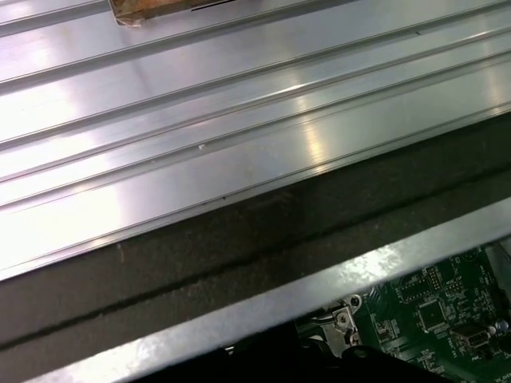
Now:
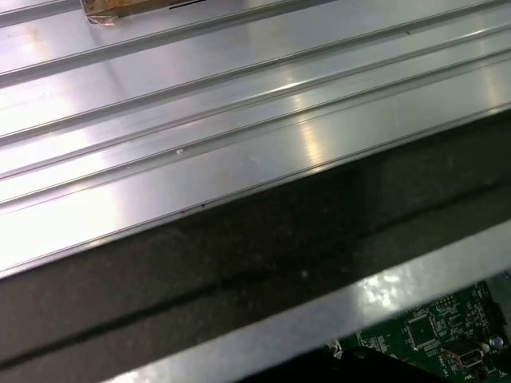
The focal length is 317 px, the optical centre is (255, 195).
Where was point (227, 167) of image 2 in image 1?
[247, 161]
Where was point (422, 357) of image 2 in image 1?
[432, 339]
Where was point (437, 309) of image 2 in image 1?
[447, 294]
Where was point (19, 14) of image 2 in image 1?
[51, 17]
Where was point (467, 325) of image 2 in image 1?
[474, 309]
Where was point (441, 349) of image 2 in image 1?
[450, 332]
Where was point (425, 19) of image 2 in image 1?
[432, 21]
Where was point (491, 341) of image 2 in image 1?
[497, 324]
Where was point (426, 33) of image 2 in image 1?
[434, 35]
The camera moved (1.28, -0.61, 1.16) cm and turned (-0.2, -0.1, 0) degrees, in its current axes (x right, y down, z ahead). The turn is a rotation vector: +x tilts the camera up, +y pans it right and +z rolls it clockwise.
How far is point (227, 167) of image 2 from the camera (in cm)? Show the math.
Same point in image 1: (247, 161)
Lens distortion: small
Without the rotation = (247, 161) rotated by (0.2, 0.1, 0) degrees = (248, 160)
Parallax in x = 248 - 227 = 21 px
Pixels from centre = 248 - 255 = -7 px
Depth = (focal length * move right - pixels from centre * move ahead) / parallax = (317 * 1.28 - (-7) * 1.16) / 21 = (405.76 - (-8.12)) / 21 = 413.88 / 21 = 19.7 cm
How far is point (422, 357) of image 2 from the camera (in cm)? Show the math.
Same point in image 1: (432, 339)
Lens distortion: small
Without the rotation = (432, 339) rotated by (0.2, 0.1, 0) degrees = (432, 338)
Parallax in y = 338 - 357 = -19 px
Pixels from centre = 338 - 195 = 143 px
Depth = (focal length * move down - pixels from centre * move ahead) / parallax = (317 * (-0.61) - 143 * 1.16) / (-19) = (-193.37 - 165.88) / (-19) = -359.25 / (-19) = 18.9 cm
